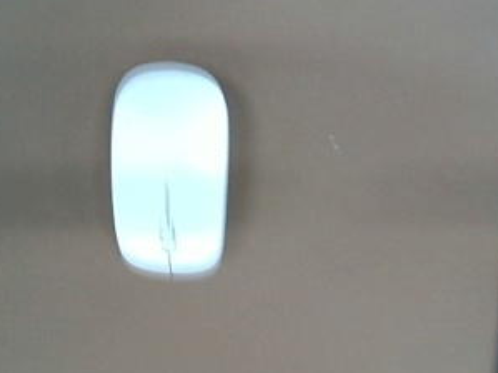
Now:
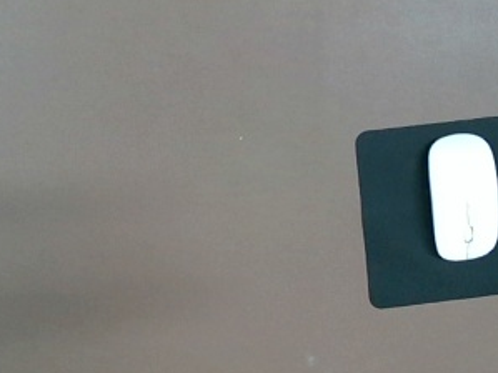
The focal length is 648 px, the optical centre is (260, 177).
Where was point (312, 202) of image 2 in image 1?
[435, 247]
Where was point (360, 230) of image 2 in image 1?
out of view
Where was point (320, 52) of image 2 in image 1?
[489, 11]
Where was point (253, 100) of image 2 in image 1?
[363, 86]
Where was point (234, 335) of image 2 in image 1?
out of view
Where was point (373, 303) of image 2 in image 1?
out of view
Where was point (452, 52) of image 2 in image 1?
out of view
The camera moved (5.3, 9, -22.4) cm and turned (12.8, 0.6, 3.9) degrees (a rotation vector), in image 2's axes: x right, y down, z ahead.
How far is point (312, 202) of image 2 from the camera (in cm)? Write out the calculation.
Match in image 1: (435, 247)
Lens distortion: small
Without the rotation = (435, 247) rotated by (-12.8, -0.6, -3.9) degrees = (446, 386)
Shift in y = 386 - 202 = 184 px
Pixels from centre = 386 - 177 = 209 px
Depth = (focal length · move down - pixels from centre · move ahead) / shift = (648 · 9 - 209 · (-22.4)) / 184 = (5832 - (-4681.6)) / 184 = 10513.6 / 184 = 57.1 cm
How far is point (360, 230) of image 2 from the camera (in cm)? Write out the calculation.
Match in image 1: out of view, so can't triangulate
Estimated depth ≈ 57.6 cm
